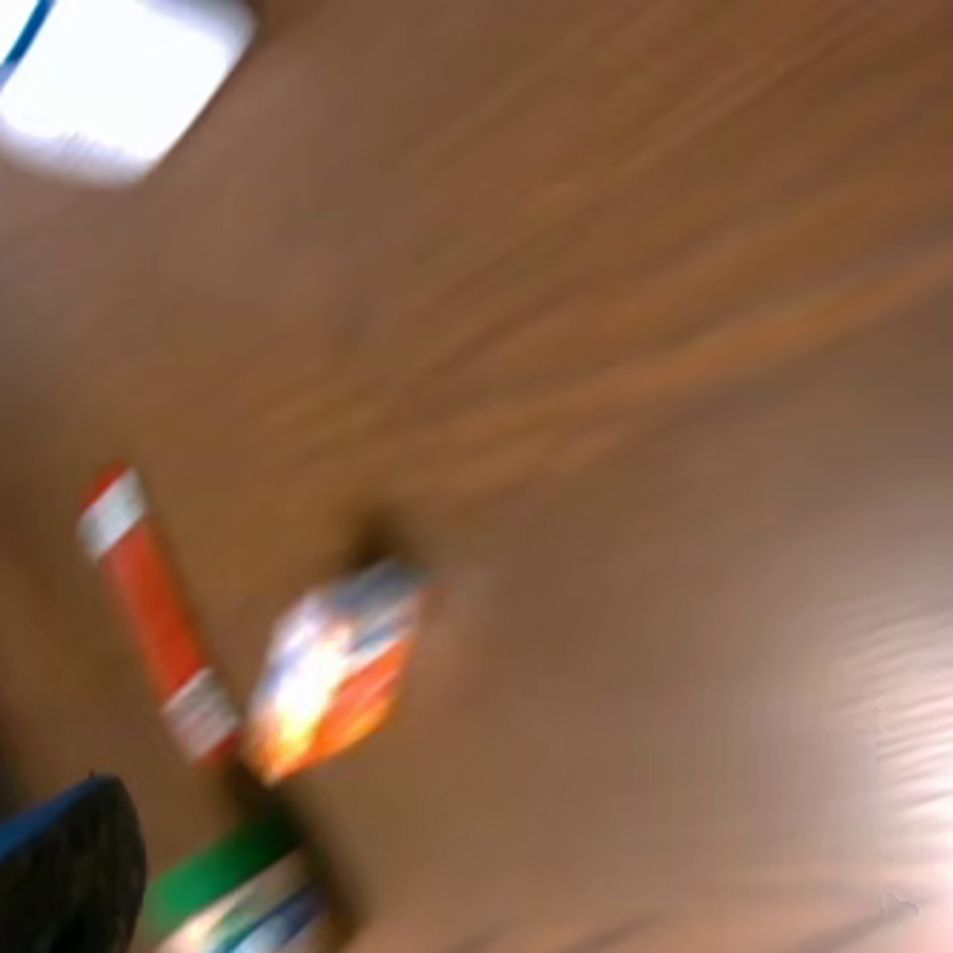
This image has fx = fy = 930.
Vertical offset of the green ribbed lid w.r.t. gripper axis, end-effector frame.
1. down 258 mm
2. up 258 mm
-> 1
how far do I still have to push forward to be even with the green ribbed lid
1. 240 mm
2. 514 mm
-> 1
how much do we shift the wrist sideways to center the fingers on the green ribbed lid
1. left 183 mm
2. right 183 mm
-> 1
